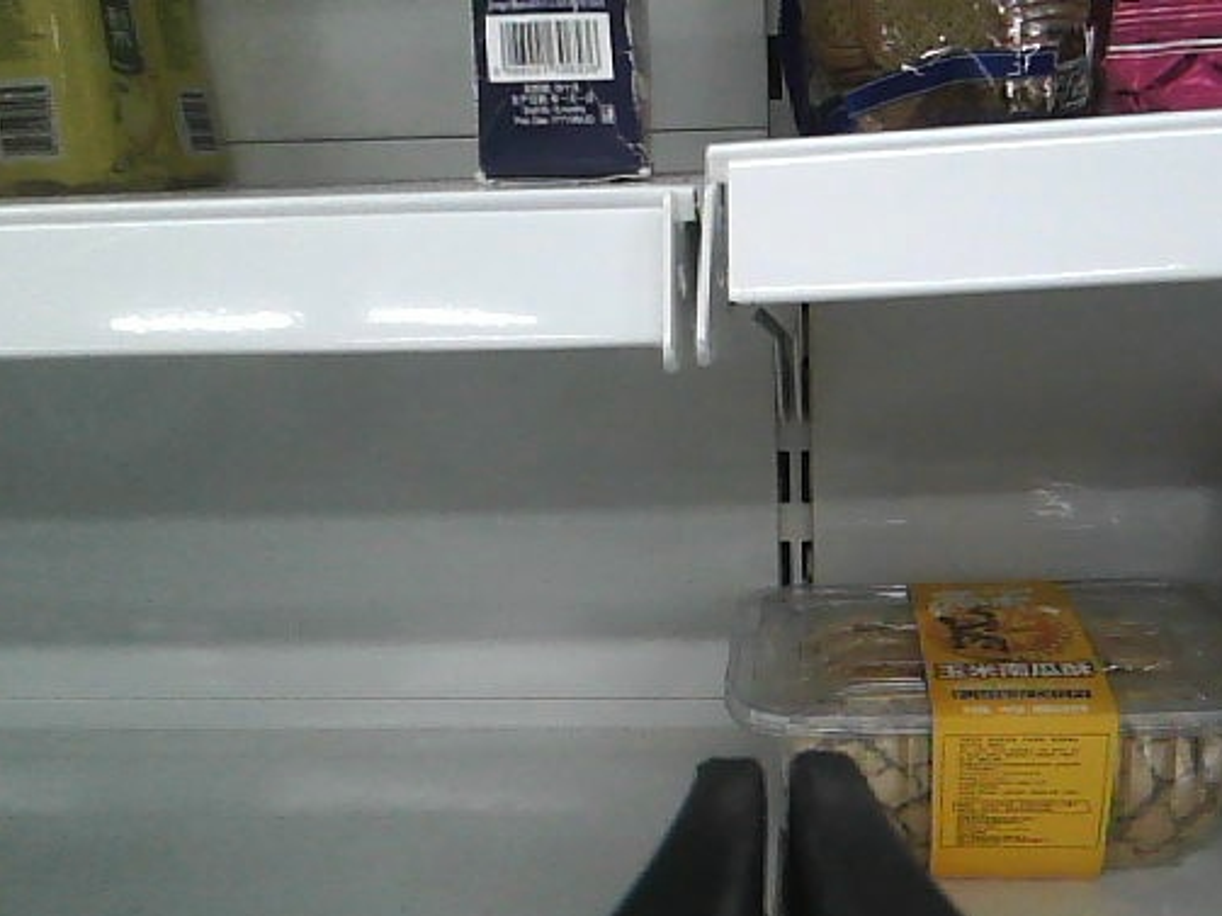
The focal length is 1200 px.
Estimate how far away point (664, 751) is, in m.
0.658
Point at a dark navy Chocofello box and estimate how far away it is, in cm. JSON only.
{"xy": [562, 110], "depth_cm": 31.6}
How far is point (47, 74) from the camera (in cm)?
45.8
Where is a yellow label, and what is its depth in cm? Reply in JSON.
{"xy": [1026, 727], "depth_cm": 49.1}
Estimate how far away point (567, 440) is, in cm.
64.0
